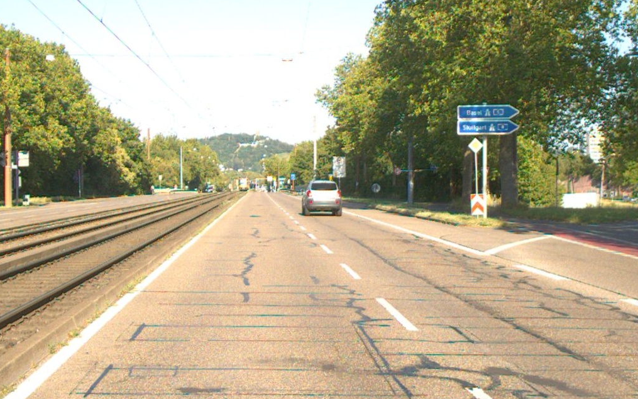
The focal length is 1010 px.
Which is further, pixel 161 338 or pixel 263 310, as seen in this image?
pixel 263 310

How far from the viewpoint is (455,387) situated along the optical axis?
26.2 ft

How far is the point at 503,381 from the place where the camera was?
26.4 ft

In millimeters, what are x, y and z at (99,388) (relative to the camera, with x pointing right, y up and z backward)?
(-1643, -1347, -7577)

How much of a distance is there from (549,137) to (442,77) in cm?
692

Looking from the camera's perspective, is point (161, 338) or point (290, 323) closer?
point (161, 338)

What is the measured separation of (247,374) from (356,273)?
9552 millimetres

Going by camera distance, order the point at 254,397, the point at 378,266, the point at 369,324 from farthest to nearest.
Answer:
the point at 378,266 → the point at 369,324 → the point at 254,397

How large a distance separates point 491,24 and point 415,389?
4466 centimetres

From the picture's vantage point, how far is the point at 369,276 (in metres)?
17.0

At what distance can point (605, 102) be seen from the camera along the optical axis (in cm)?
5102

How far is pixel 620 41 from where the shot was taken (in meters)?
51.8

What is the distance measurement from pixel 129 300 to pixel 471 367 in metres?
5.92

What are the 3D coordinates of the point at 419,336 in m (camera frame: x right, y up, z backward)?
(1.02, -1.33, -10.41)

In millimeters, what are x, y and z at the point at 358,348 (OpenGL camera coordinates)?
(370, -1333, -9585)

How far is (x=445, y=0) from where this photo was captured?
157 ft

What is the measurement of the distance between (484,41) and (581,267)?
1179 inches

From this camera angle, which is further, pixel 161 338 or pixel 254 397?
pixel 161 338

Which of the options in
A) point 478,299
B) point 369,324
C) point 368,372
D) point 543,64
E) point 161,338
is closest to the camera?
point 368,372

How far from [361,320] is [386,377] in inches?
129

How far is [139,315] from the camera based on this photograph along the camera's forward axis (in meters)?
11.9

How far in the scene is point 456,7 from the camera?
4708cm

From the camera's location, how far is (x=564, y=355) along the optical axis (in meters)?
9.37
